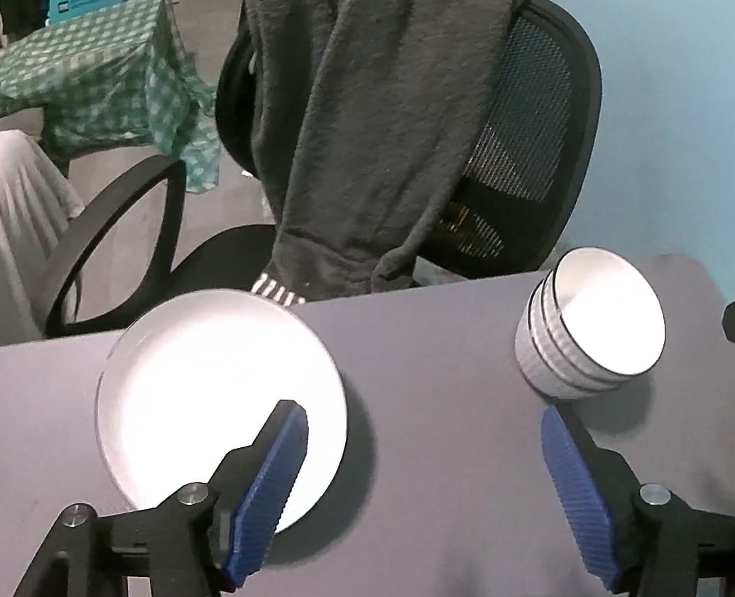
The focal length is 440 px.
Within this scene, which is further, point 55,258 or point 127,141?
point 127,141

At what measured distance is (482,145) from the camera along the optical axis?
1.411 ft

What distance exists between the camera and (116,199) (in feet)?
1.421

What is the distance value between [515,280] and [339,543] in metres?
0.262

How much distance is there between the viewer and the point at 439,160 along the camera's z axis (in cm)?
44.1

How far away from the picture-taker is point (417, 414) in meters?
0.309

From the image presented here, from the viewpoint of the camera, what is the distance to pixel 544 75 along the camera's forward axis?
1.165ft

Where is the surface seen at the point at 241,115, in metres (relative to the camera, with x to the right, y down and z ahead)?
(-0.153, -0.212, 0.465)

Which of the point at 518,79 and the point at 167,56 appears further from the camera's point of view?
the point at 167,56

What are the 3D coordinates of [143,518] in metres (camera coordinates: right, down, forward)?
(-0.048, 0.045, 0.073)

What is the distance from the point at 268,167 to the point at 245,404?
1.077ft

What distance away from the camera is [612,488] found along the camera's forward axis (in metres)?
0.072

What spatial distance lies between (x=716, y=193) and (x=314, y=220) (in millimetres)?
536

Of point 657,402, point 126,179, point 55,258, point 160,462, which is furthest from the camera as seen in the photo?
point 126,179

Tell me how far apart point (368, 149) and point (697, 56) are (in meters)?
0.456

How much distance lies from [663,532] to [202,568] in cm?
8.0

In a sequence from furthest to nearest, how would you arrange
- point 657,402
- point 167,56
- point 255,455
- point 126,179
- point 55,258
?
point 167,56
point 126,179
point 55,258
point 657,402
point 255,455

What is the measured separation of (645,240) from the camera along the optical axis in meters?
0.571

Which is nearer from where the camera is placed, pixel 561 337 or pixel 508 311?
pixel 561 337

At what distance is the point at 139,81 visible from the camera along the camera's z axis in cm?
104.2

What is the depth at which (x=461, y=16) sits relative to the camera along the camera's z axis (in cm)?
33.4

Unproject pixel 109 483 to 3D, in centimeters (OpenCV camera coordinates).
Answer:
(-19.0, 13.1, 25.3)

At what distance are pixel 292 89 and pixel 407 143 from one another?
14.0cm
